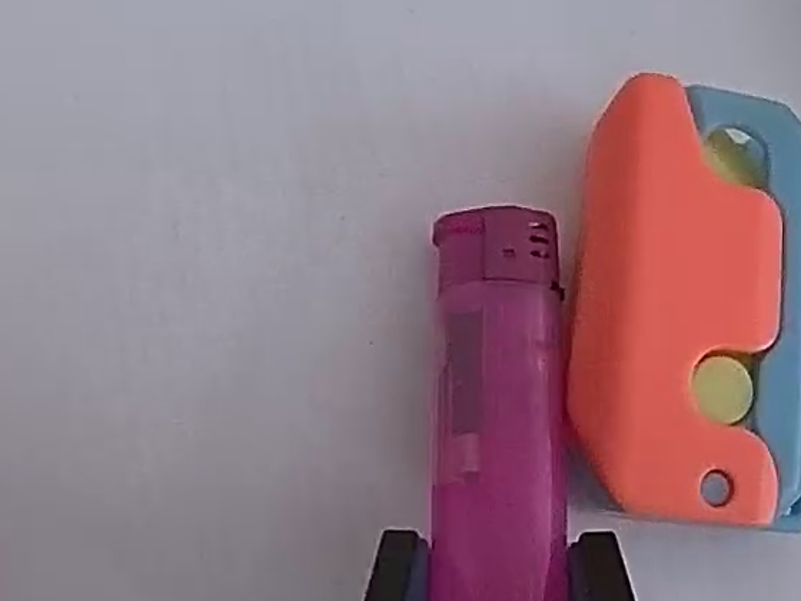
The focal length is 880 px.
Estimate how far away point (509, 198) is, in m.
0.155
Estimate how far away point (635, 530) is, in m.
0.142
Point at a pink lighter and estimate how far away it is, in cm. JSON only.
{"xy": [498, 405], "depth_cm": 12.6}
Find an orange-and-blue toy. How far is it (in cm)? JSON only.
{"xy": [697, 315], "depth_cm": 12.8}
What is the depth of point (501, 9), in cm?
16.4
